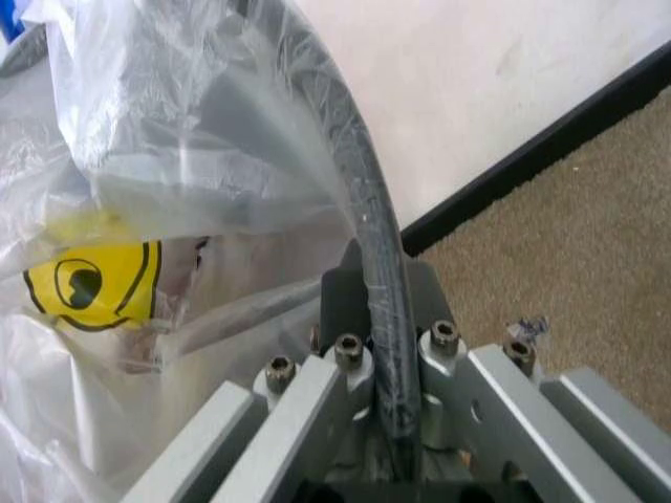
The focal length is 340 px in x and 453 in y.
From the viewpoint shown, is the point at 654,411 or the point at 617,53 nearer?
the point at 654,411

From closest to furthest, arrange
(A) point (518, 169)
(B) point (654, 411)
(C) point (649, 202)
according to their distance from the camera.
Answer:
(B) point (654, 411) < (C) point (649, 202) < (A) point (518, 169)

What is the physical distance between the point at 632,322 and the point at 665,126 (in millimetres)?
193

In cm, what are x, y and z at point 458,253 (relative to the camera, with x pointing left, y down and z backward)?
(-18.5, -0.3, -49.5)

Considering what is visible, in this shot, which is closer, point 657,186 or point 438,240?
point 657,186

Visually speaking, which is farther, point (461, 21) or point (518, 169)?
point (518, 169)

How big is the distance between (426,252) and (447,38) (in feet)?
0.789

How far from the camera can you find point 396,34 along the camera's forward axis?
0.348 m

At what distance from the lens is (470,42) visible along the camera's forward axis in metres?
0.362

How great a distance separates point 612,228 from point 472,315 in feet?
0.577

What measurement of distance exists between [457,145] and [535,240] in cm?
13.8

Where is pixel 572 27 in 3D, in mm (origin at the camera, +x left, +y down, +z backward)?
(-263, -187, -365)

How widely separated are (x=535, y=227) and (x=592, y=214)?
0.063 meters

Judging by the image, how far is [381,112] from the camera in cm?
39.7

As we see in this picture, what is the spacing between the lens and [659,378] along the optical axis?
0.325 meters

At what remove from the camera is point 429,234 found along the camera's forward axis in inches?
20.18

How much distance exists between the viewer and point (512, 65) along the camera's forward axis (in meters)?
0.382

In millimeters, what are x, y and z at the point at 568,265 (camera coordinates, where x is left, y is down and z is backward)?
(-287, 9, -407)

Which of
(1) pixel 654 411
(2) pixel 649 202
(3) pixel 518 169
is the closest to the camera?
(1) pixel 654 411

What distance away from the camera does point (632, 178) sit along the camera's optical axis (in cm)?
40.1

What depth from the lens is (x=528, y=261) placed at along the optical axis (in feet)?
1.428

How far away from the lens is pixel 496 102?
1.335 feet

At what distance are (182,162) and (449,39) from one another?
0.318 meters
